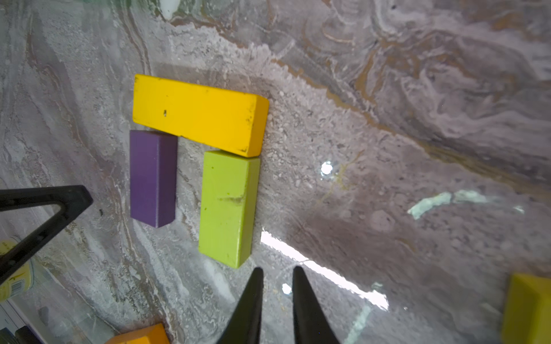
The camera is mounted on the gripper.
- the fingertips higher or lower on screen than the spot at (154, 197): lower
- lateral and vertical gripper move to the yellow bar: 44 millimetres left, 65 millimetres up
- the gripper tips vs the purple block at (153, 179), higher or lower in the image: lower
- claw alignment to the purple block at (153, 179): 83 millimetres left, 24 millimetres up
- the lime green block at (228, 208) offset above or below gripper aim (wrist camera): 20 millimetres up
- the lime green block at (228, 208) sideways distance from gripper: 28 millimetres left
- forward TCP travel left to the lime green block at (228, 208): 25 millimetres
